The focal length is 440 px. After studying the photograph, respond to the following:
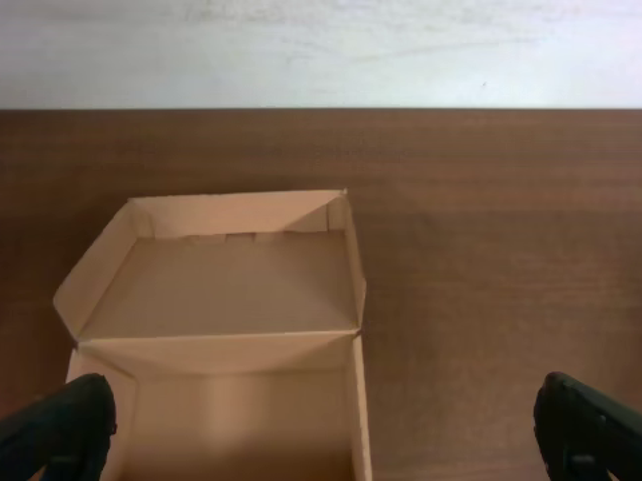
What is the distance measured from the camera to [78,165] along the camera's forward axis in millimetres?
499

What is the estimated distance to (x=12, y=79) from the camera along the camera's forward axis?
1.637 ft

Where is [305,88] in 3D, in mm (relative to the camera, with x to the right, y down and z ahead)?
(-18, -178, 510)

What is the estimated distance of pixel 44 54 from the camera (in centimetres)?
46.9

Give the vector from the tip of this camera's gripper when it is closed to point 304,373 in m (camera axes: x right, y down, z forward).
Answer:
(-0.015, 0.082, 0.285)

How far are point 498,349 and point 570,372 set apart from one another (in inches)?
2.53

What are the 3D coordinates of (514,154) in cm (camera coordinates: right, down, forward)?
(22.2, -9.9, 49.4)

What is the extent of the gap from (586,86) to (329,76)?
0.302 metres

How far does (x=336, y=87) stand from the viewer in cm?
50.7

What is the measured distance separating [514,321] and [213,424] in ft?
0.931

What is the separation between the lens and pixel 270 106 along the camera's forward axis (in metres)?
0.534

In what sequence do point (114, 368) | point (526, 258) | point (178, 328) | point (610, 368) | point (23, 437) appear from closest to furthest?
1. point (23, 437)
2. point (178, 328)
3. point (114, 368)
4. point (610, 368)
5. point (526, 258)

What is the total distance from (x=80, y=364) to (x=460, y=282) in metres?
0.327

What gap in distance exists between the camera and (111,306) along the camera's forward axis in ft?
1.069

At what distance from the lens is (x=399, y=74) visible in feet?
1.603

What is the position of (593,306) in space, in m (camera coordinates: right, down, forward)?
(0.259, 0.063, 0.405)

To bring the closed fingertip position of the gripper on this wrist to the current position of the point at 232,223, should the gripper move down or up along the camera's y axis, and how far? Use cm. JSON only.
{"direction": "up", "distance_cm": 4.9}

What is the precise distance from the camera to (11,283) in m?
0.431

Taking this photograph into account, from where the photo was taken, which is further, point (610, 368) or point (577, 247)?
point (577, 247)

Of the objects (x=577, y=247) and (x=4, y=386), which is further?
(x=577, y=247)

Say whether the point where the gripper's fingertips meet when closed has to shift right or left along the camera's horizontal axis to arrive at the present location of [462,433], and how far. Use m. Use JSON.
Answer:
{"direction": "right", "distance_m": 0.116}

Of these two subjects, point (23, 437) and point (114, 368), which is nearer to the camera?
point (23, 437)

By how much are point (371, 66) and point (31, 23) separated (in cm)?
34.9

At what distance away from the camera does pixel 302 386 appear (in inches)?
14.75

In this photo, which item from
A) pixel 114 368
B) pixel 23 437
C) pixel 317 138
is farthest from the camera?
pixel 317 138

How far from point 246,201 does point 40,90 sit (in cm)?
32.5

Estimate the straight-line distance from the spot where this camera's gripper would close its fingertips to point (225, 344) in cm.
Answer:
23.0
